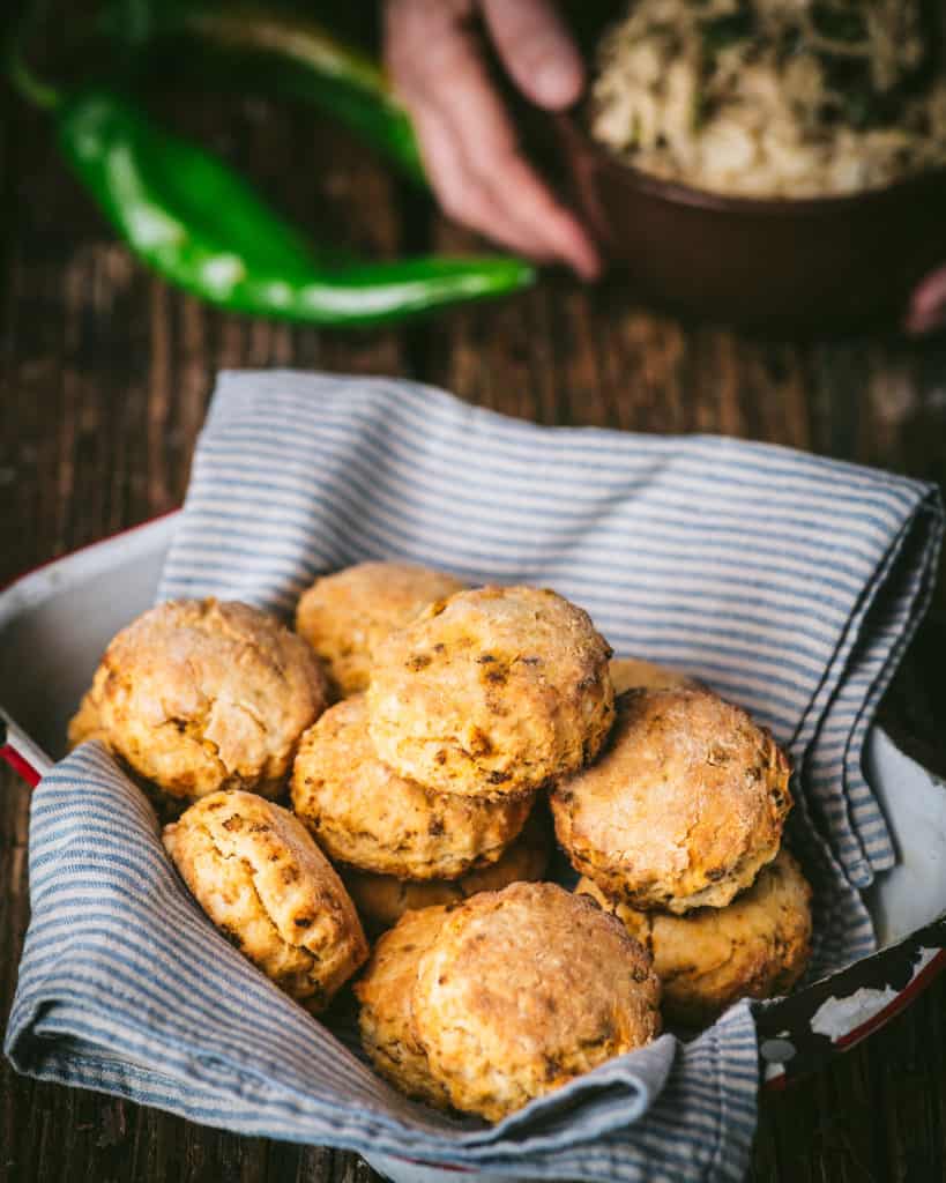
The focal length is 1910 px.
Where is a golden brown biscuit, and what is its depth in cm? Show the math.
Position in the image: (205, 697)
Edges: (84, 699), (326, 694)
Apparent size = √((326 - 84)² + (699 - 694)²) = 242 px
Actual size ≈ 6.3 cm
Distance from the camera = focal length · actual size / apparent size = 1910 · 6.3 / 242 = 49.7 cm
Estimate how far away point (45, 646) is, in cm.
56.0
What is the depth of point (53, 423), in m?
0.737
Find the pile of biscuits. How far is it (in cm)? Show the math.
Position in the image: (460, 824)
Edges: (99, 676), (803, 959)
Apparent size = √((803 - 99)² + (959 - 676)²) = 759 px
Actual size ≈ 19.0 cm
Distance from the camera = focal length · actual size / apparent size = 1910 · 19.0 / 759 = 47.8 cm
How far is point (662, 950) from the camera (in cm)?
48.3
